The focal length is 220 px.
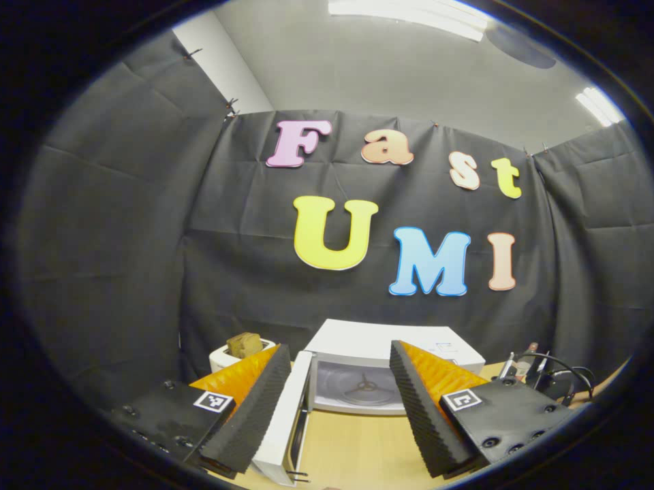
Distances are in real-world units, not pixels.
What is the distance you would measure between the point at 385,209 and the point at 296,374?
800mm

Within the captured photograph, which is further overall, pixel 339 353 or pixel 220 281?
pixel 220 281

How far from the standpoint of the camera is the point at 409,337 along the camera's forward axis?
21.31 inches

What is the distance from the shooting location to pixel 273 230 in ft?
2.955

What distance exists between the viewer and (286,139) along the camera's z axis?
102.0cm

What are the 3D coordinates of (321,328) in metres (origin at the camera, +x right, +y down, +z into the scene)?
(-0.019, 0.288, 0.620)

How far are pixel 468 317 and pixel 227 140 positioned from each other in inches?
63.07

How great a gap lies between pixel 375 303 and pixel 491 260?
24.00 inches

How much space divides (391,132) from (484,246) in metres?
0.818

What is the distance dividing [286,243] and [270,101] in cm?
268.6

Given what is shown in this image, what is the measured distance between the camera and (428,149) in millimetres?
946

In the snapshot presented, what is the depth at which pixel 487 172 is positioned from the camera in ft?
2.931

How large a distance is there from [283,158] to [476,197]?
98.9 cm

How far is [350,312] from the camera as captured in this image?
833 mm

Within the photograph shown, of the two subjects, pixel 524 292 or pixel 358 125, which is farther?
pixel 358 125

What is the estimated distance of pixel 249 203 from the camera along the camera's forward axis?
0.925m

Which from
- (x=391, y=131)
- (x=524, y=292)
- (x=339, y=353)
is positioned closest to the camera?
(x=339, y=353)

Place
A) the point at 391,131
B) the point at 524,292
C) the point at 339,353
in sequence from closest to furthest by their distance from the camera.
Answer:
the point at 339,353 → the point at 524,292 → the point at 391,131

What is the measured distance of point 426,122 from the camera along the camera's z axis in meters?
0.986

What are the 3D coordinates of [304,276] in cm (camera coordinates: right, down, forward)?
(-9.0, 14.4, 86.2)

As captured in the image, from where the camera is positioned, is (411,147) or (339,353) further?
(411,147)

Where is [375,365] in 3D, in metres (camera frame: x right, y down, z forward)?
(0.102, 0.304, 0.406)

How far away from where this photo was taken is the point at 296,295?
84.7 centimetres
